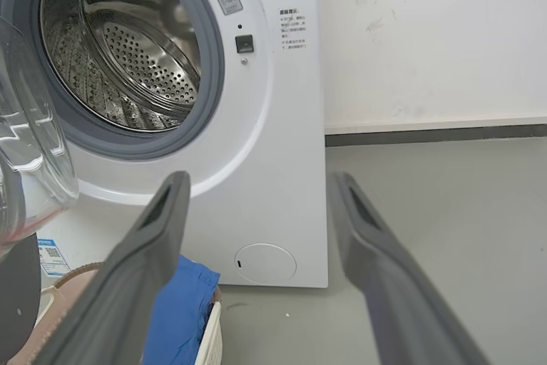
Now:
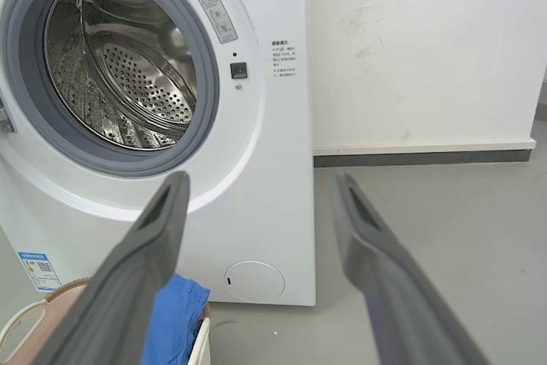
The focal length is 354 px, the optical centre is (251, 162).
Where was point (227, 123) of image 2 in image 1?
[234, 102]
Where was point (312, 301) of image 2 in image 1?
[325, 283]
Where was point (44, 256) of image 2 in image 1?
[52, 241]
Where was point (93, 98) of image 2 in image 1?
[95, 80]
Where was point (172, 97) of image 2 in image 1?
[176, 77]
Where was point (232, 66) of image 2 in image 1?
[238, 39]
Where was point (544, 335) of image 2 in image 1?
out of view
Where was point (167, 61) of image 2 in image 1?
[169, 39]
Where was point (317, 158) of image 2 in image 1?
[328, 137]
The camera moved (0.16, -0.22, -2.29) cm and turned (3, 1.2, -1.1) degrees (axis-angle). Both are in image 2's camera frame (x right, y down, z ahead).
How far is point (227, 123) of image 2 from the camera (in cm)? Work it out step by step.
Match in image 1: (234, 102)
Lens distortion: small
Corrected for the turn = (234, 102) rotated by (-3, -1.2, 1.1) degrees = (228, 120)
Shift in y = 120 - 123 = -3 px, too small to triangulate
Estimated depth ≈ 53.3 cm
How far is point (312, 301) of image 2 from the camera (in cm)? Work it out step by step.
Match in image 1: (325, 283)
Lens distortion: small
Corrected for the turn = (325, 283) rotated by (-3, -1.2, 1.1) degrees = (316, 305)
Shift in x = 316 - 312 = 4 px, too small to triangulate
Estimated depth ≈ 67.0 cm
